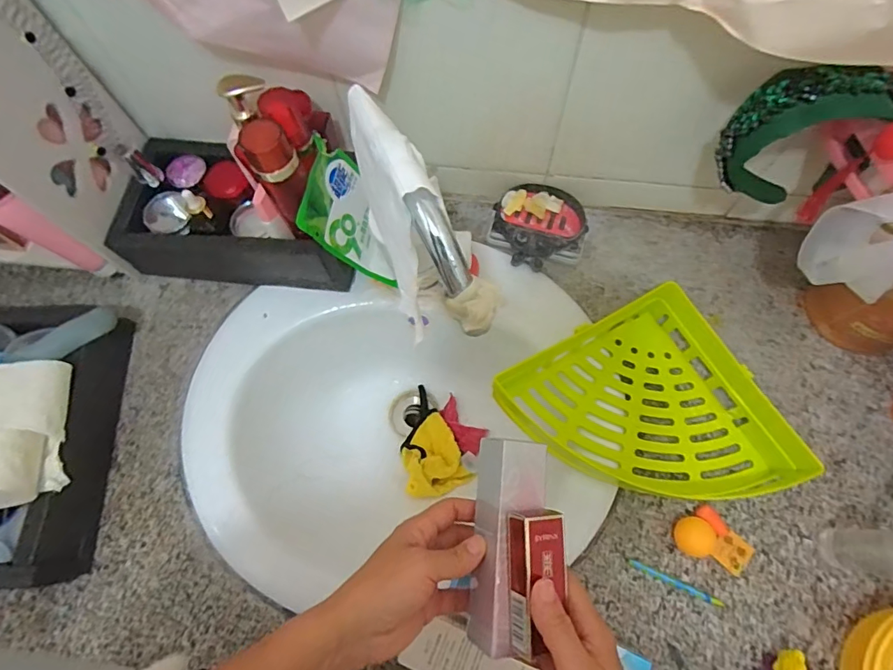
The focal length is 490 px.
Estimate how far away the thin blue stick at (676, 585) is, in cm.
50.1
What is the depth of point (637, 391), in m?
0.49
